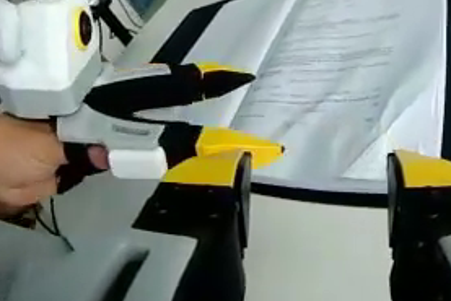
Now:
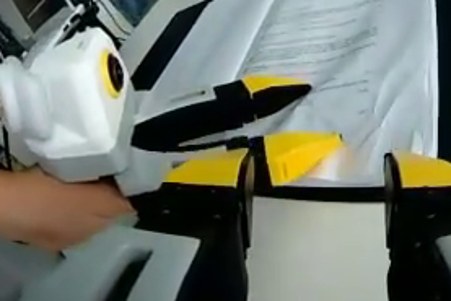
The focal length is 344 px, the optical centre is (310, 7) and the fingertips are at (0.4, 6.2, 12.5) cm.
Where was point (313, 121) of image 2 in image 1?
[322, 126]
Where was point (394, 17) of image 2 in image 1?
[407, 34]
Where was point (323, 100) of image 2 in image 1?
[333, 109]
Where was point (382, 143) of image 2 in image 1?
[387, 150]
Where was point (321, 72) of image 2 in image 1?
[333, 80]
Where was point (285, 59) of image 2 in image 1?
[299, 65]
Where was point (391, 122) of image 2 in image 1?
[397, 130]
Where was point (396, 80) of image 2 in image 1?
[405, 94]
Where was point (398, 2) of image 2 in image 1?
[411, 20]
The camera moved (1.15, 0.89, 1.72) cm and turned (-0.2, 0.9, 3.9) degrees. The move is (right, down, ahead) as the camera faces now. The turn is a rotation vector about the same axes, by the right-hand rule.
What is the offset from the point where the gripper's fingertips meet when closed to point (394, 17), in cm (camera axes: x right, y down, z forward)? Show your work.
In image 1: (407, 34)
Lens distortion: small
With the camera's turn undone = (407, 34) rotated by (0.2, -0.9, -3.9) degrees = (403, 26)
Shift in x = 403 - 394 = 9 px, too small to triangulate
Estimated depth ≈ 26.3 cm
Right of the camera ≈ 6.6 cm
Down from the camera ≈ 0.7 cm
From the fingertips = (right, down, depth) - fingertips = (6.6, 0.7, 26.3) - (0.4, 6.2, 12.5) = (6.2, -5.5, 13.8) cm
Would the fingertips close on that exact spot? no
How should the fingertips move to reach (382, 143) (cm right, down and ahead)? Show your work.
In image 1: (387, 150)
Lens distortion: too large to triangulate
Estimated depth ≈ 17.8 cm
Right of the camera ≈ 4.0 cm
Down from the camera ≈ 7.6 cm
From the fingertips = (right, down, depth) - fingertips = (4.0, 7.6, 17.8) - (0.4, 6.2, 12.5) = (3.6, 1.4, 5.3) cm
Would the fingertips close on that exact spot? no
